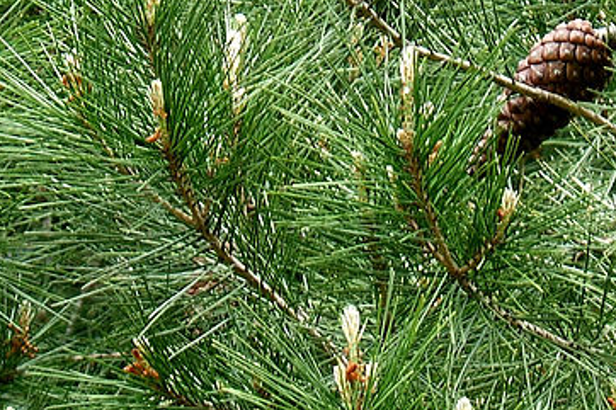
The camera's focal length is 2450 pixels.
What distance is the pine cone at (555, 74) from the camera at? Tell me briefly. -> From where the picture was taken, the pine cone at (555, 74) is about 121.5 centimetres away.
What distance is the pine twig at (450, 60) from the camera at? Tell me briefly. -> From where the picture was taken, the pine twig at (450, 60) is about 117.4 centimetres away.
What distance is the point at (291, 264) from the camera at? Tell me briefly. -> From where the picture was taken, the point at (291, 264) is about 118.5 centimetres away.
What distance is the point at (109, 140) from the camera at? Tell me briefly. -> From where the picture was taken, the point at (109, 140) is about 112.6 centimetres away.
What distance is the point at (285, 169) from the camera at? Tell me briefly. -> From where the picture was taken, the point at (285, 169) is about 119.6 centimetres away.
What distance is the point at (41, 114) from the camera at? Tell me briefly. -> From where the picture was taken, the point at (41, 114) is about 112.3 centimetres away.
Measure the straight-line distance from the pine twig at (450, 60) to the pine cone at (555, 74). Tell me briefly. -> distance from the pine twig at (450, 60) to the pine cone at (555, 74) is roughly 6.6 centimetres
